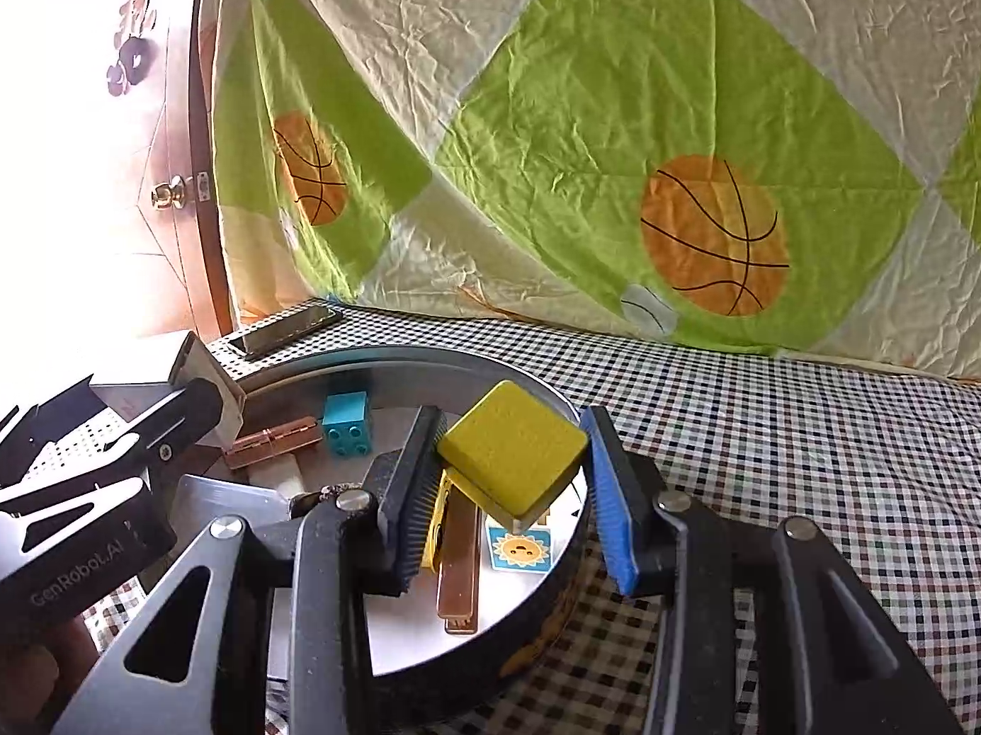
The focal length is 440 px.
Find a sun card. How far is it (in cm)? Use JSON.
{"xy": [520, 549], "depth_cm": 18.9}
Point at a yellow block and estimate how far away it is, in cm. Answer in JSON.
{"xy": [513, 455], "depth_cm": 10.4}
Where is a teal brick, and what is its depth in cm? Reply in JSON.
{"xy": [348, 425], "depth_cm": 28.3}
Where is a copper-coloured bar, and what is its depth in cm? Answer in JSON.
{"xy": [272, 442], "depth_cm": 24.9}
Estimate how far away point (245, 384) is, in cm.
27.8
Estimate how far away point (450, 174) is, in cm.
48.3
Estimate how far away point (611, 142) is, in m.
0.391
